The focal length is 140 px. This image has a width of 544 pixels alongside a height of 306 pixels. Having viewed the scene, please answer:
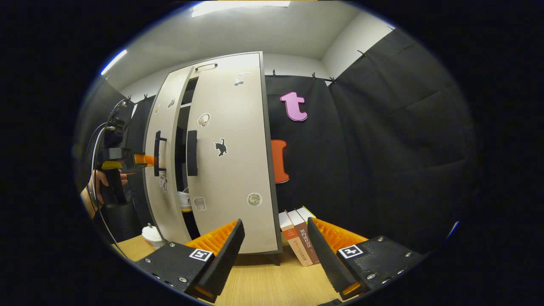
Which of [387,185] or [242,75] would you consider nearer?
[242,75]

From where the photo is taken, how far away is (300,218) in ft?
1.471

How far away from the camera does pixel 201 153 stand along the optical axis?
1.201 ft

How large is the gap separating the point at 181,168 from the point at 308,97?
1.075 metres

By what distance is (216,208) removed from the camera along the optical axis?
35.4 centimetres

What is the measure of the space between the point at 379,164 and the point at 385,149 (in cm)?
11.6

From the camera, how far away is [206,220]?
1.118 ft

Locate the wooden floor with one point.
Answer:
(272,280)

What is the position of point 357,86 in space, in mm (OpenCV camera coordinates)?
(630, -591, 734)

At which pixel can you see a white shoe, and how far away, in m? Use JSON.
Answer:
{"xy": [183, 202], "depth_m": 0.334}

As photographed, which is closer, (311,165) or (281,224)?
(281,224)

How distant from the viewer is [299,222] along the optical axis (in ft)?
1.370

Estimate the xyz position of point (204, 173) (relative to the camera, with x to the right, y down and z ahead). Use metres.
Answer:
(-0.201, 0.056, 0.361)

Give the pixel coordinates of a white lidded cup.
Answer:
[152,233]

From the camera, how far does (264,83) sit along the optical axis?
1.474 feet

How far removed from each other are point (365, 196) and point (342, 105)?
79.9 centimetres

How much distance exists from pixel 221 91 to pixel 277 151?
0.577m

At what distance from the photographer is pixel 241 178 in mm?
381

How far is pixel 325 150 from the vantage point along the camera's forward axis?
90.6 cm
